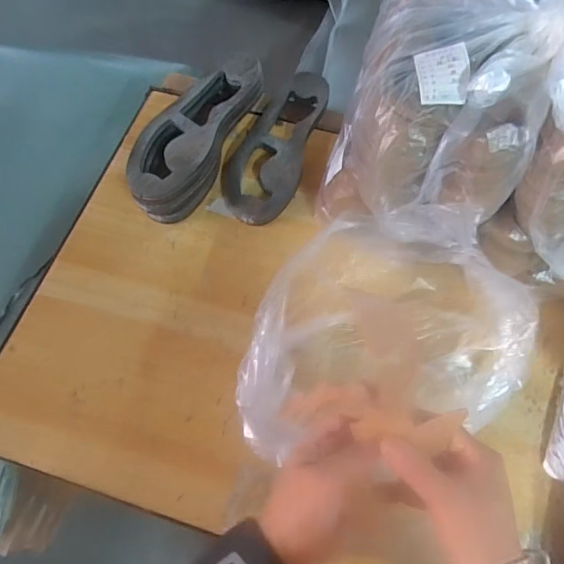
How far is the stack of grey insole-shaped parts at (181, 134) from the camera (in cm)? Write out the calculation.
Edge pixels: (253, 62), (166, 224)
Actual size ~ 28.0 cm
Size in pixels = sqrt((253 - 166)**2 + (224 - 62)**2) = 184 px
Focal length ~ 440 px
Depth = focal length * actual size / size in pixels = 440 * 28.0 / 184 = 67.0 cm
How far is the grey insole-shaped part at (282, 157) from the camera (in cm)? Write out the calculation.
Edge pixels: (328, 84), (232, 214)
Actual size ~ 25.7 cm
Size in pixels = sqrt((328 - 232)**2 + (214 - 84)**2) = 162 px
Depth = focal length * actual size / size in pixels = 440 * 25.7 / 162 = 69.8 cm
